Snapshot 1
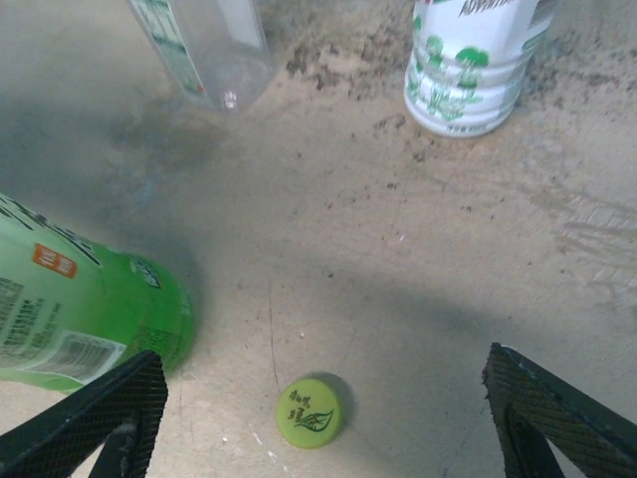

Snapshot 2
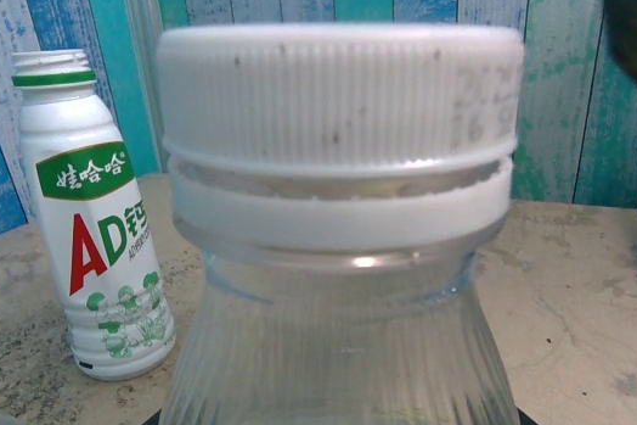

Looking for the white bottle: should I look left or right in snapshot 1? right
